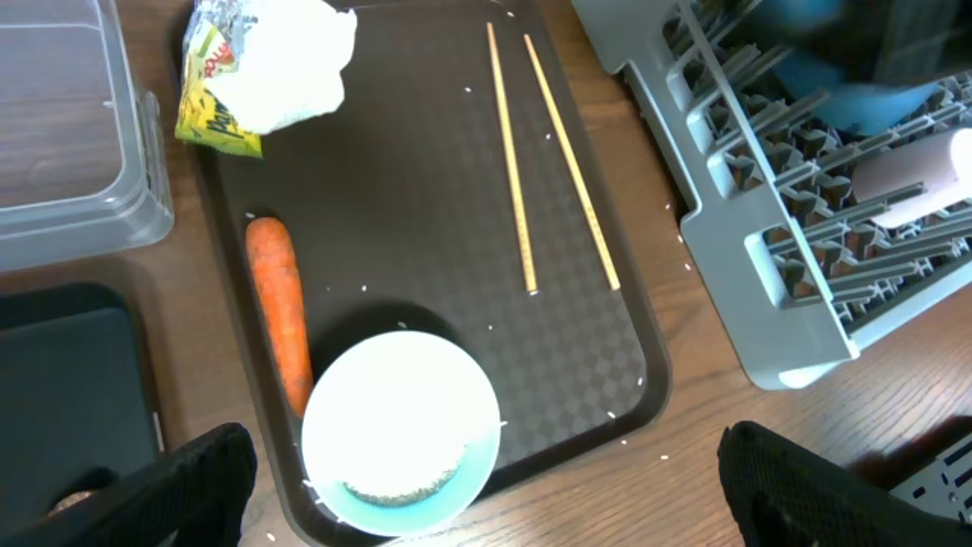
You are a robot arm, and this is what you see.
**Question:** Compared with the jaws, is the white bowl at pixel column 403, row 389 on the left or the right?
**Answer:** left

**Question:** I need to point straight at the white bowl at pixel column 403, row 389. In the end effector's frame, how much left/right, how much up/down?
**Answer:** left: 5.8 cm, down: 14.3 cm

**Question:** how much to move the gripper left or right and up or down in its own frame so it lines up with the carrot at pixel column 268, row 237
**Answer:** left: 14.4 cm, down: 4.7 cm

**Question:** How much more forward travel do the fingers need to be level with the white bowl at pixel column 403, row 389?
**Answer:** 19.3 cm

